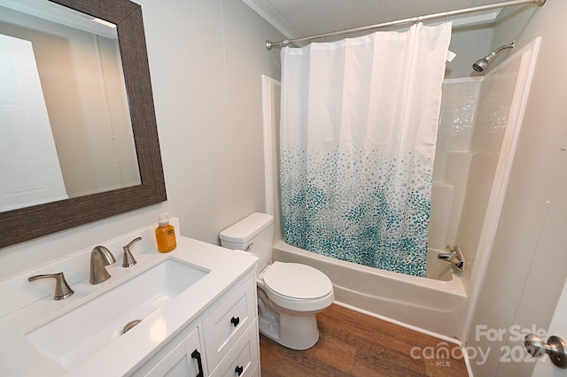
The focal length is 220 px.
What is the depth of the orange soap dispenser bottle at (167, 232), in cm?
99.4
